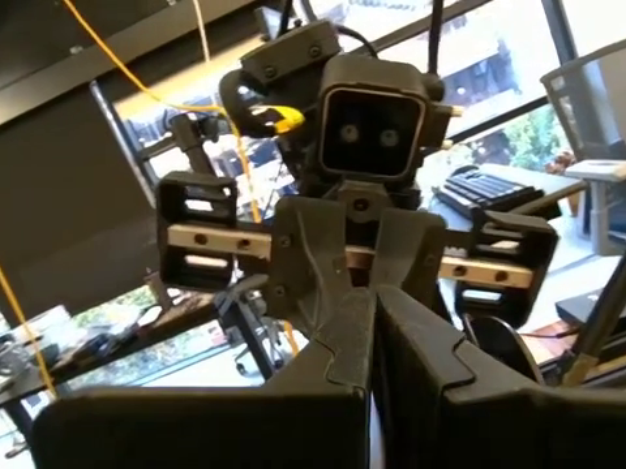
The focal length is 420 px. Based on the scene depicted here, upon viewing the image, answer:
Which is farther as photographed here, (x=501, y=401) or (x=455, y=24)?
(x=455, y=24)

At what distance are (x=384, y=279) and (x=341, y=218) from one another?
33 mm

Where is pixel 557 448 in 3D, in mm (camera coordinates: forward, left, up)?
(34, -20, -18)

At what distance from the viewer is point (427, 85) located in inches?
8.01

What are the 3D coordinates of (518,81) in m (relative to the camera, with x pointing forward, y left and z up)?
(3.034, -1.510, 1.125)

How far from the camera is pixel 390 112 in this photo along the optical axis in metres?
0.193

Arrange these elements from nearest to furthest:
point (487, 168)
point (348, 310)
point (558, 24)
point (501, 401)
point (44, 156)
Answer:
1. point (501, 401)
2. point (348, 310)
3. point (487, 168)
4. point (558, 24)
5. point (44, 156)

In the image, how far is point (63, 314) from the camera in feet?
8.195

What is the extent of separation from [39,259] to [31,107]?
108.9 centimetres

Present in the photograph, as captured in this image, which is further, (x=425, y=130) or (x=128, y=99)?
(x=128, y=99)

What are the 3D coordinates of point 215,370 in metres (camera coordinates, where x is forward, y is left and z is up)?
(3.173, 0.725, -1.023)

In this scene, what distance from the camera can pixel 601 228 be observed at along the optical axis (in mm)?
1433

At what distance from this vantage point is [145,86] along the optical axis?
117.13 inches

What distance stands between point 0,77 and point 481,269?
12.232 ft

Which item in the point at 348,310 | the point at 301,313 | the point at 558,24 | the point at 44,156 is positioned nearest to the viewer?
the point at 348,310

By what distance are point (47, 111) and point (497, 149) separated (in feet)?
10.830

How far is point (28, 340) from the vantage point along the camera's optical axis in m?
2.265

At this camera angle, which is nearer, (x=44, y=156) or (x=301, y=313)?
(x=301, y=313)

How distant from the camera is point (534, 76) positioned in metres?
3.018

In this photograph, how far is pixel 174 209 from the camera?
204 mm

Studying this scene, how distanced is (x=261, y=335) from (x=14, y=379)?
1204mm

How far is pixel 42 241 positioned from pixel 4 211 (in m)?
0.336

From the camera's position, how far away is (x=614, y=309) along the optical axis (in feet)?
1.505
